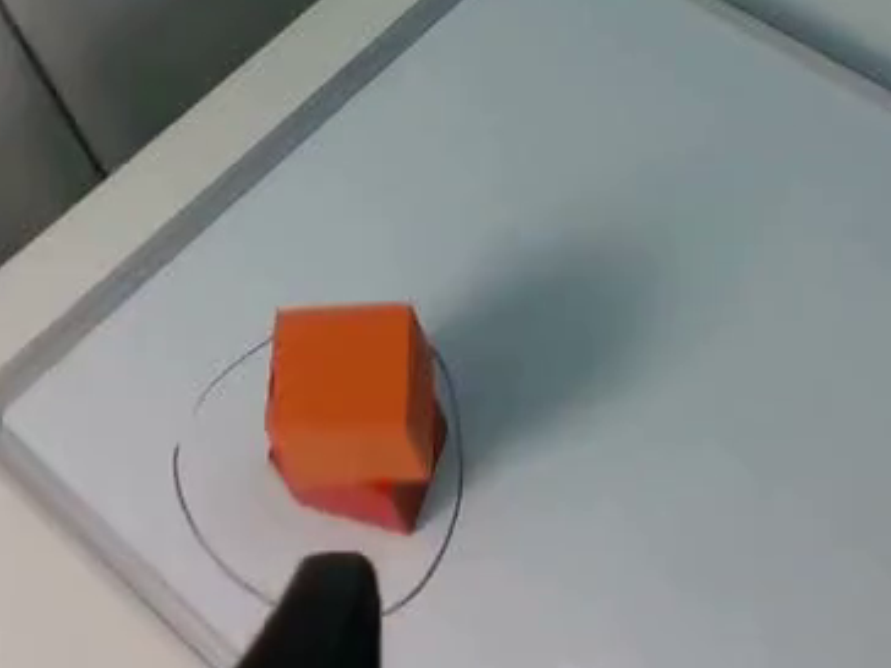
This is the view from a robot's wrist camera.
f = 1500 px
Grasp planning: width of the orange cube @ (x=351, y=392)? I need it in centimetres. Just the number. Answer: 5.7
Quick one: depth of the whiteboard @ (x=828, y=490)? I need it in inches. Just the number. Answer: 22.5
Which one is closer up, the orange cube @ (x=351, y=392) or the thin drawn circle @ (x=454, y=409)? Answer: orange cube
